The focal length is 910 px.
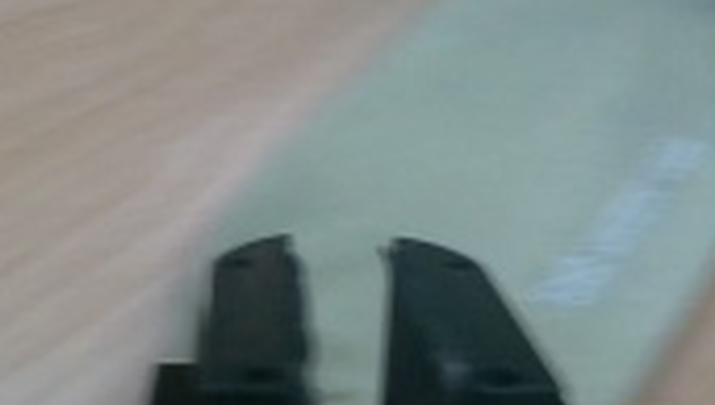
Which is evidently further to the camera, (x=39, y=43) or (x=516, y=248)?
(x=39, y=43)

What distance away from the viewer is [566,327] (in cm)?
16.9

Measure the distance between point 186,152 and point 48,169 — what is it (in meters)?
0.029

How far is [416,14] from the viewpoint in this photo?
8.59 inches

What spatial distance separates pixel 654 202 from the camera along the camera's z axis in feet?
0.614

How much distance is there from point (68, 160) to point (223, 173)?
32mm

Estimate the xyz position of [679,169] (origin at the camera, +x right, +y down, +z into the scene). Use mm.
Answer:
(64, -6, 192)

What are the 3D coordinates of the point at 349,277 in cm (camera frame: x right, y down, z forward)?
(-0.2, 1.4, 17.0)

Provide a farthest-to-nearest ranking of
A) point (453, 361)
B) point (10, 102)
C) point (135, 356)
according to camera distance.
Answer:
point (10, 102) > point (135, 356) > point (453, 361)

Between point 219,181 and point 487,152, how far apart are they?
55 mm

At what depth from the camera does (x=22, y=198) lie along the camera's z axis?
177 millimetres

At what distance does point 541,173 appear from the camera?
7.39 inches

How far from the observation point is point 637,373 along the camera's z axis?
167 mm

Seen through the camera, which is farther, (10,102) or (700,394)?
(10,102)

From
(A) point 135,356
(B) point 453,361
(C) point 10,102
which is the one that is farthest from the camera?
(C) point 10,102

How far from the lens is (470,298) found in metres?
0.096

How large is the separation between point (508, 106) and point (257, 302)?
115 mm

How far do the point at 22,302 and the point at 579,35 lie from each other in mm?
131

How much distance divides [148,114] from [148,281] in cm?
4.2

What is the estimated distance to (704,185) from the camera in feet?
0.629

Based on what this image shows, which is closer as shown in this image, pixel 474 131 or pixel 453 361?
pixel 453 361

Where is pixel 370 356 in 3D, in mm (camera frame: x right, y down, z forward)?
(2, 28, 161)

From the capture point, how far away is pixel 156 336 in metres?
0.162
